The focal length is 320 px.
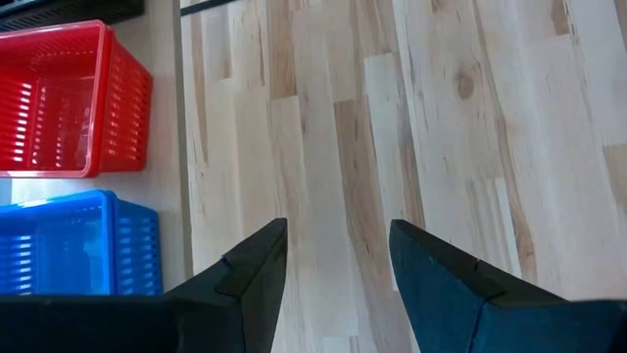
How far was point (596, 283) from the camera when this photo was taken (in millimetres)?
315

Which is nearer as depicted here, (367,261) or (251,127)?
(367,261)

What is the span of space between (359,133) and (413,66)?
0.104 meters

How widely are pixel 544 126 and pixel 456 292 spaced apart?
0.357 m

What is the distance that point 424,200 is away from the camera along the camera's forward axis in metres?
0.361

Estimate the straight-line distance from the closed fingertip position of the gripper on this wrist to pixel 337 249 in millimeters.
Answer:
279

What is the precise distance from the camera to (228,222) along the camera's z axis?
41.7cm

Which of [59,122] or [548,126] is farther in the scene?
[548,126]

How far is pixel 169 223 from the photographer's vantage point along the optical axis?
26.8 cm

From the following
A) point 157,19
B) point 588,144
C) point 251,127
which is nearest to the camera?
point 157,19

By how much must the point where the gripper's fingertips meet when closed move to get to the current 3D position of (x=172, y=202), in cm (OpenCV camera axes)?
(-13.2, 0.1, 16.0)

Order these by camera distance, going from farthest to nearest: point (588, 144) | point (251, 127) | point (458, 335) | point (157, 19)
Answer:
point (251, 127) → point (588, 144) → point (157, 19) → point (458, 335)

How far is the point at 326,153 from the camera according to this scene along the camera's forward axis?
39.5 cm

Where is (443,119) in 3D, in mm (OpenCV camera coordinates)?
(147, -70, 365)

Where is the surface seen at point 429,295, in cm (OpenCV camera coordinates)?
(2.8, 2.9, 7.9)

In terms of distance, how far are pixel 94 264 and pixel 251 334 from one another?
0.292 m

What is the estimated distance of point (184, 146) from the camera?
0.927ft

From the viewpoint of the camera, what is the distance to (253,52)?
1.428ft

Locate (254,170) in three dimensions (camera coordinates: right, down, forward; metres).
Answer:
(-0.081, -0.012, 0.416)

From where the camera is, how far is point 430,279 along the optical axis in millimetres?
78

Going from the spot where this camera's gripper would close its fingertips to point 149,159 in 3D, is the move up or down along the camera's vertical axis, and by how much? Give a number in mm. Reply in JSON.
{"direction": "up", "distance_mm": 37}

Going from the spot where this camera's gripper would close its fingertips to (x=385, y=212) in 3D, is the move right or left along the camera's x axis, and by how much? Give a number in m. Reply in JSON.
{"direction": "right", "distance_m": 0.071}

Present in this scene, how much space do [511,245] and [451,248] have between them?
31.2 cm

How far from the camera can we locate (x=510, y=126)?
347mm

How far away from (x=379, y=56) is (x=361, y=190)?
168 millimetres

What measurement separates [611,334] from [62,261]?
36.8 cm
